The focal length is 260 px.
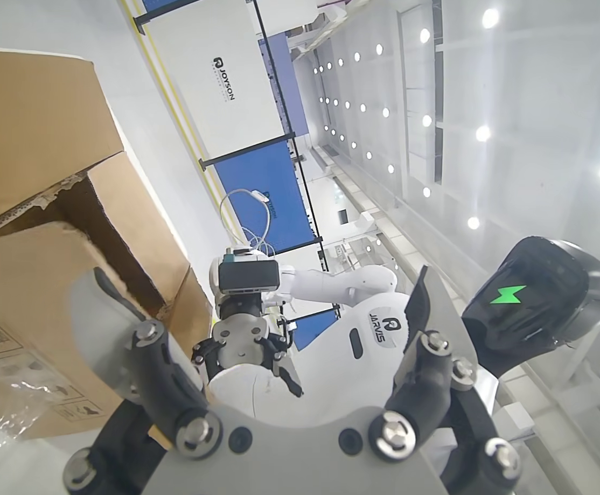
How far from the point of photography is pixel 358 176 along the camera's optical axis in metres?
7.474

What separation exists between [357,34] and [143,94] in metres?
5.719

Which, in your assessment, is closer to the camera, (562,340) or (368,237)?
(562,340)

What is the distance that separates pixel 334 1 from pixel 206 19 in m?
3.980

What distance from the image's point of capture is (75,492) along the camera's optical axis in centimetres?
5.5

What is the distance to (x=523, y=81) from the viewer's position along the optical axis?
3305 mm

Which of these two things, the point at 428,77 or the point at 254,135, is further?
the point at 428,77

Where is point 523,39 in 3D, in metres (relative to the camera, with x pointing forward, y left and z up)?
(3.096, -2.860, 2.672)

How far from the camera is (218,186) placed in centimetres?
317.5

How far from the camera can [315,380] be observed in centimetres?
51.0

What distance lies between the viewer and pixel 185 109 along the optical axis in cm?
269.0

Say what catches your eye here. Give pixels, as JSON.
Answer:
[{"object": "box", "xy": [38, 239]}]

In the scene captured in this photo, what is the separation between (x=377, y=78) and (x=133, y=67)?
17.752 feet

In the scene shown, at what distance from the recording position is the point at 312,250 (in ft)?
12.566

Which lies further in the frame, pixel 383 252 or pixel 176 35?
pixel 383 252

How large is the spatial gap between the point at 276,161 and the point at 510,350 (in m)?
2.972

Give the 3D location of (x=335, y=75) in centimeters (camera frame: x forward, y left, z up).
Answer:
(692.2, -95.4, 458.9)

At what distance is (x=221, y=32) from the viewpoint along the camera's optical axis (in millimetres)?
2383
